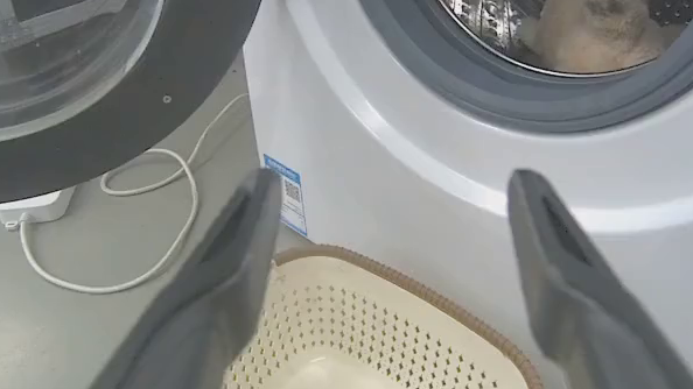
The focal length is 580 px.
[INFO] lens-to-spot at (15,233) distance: 86.9 cm
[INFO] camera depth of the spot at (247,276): 8.9 cm
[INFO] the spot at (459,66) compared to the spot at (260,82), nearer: The spot at (459,66)
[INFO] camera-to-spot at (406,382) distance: 62.2 cm
